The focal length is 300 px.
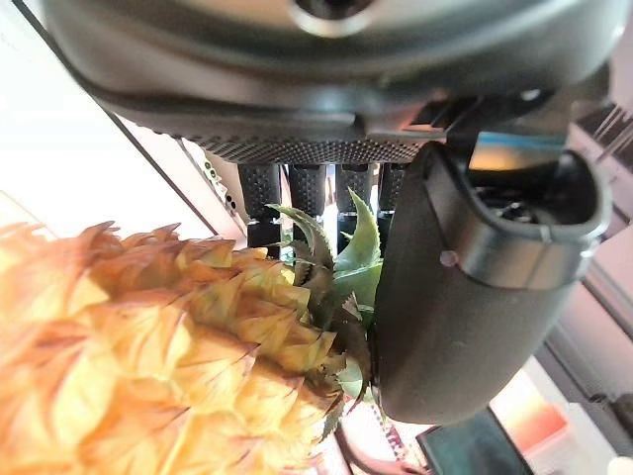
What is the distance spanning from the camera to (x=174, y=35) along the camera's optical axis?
0.043 m

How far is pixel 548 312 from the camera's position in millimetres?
64

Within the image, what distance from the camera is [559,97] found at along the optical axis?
0.165ft

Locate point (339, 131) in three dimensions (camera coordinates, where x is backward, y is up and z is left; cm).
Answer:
(-6.1, 2.4, -0.2)

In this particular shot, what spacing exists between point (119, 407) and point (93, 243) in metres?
0.044

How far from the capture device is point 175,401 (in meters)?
0.070

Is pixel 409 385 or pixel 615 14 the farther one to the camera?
pixel 409 385

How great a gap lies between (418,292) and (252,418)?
5.3 cm

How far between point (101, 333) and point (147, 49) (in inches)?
2.34

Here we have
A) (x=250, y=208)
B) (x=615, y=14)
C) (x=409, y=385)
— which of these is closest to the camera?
(x=615, y=14)

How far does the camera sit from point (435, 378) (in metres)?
0.077

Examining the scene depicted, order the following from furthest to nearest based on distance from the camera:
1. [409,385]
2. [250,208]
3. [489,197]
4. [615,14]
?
[250,208] → [409,385] → [489,197] → [615,14]

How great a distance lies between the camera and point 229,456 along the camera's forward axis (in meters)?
0.072

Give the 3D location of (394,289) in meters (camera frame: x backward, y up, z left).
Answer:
(-0.076, -0.010, -0.016)

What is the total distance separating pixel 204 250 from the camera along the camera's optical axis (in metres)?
0.089

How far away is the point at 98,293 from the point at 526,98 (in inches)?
3.97

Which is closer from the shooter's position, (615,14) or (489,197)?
(615,14)

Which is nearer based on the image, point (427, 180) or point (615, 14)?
point (615, 14)

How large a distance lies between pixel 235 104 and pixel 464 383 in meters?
0.082

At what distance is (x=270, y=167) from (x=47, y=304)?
0.071m

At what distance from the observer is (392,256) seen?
7.5 centimetres

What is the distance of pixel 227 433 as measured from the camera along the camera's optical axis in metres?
0.073

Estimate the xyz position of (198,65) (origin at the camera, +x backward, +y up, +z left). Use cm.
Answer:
(-4.8, 2.9, 2.1)
